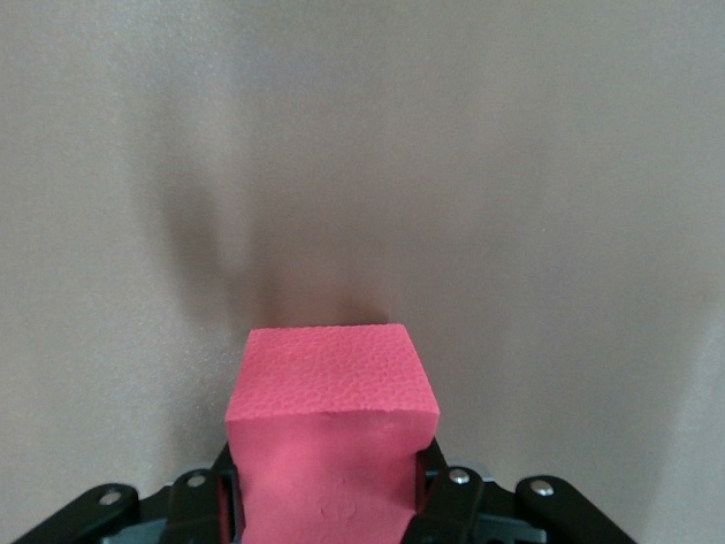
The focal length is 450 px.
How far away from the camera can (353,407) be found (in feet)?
0.382

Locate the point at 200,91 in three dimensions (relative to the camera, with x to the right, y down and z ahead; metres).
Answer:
(-0.052, -0.058, 0.142)

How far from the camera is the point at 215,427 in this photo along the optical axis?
7.04 inches

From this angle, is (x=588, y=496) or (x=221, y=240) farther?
(x=588, y=496)

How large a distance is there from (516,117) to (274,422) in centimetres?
13.3

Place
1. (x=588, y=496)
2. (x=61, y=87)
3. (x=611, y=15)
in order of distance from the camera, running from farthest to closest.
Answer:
(x=588, y=496), (x=611, y=15), (x=61, y=87)

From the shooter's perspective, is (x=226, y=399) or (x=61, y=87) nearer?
(x=61, y=87)

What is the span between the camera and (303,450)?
11.7 cm

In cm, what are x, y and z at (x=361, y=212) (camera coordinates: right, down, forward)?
(0.0, -2.2, 16.4)

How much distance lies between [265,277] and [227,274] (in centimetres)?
1.4

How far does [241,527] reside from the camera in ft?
0.397

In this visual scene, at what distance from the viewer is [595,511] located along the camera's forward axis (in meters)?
0.097

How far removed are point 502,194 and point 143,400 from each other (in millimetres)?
159

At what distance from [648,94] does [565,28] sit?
1.73 inches

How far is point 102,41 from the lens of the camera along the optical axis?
0.133m

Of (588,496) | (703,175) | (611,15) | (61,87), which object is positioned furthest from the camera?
(588,496)

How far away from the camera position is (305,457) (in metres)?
0.117

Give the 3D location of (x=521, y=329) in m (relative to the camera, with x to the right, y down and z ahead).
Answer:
(0.069, 0.025, 0.193)

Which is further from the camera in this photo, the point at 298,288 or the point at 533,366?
the point at 533,366

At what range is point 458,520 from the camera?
0.091 meters

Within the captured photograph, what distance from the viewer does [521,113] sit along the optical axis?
0.162 metres

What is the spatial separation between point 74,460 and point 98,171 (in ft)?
0.370

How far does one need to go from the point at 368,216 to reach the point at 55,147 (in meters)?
0.104
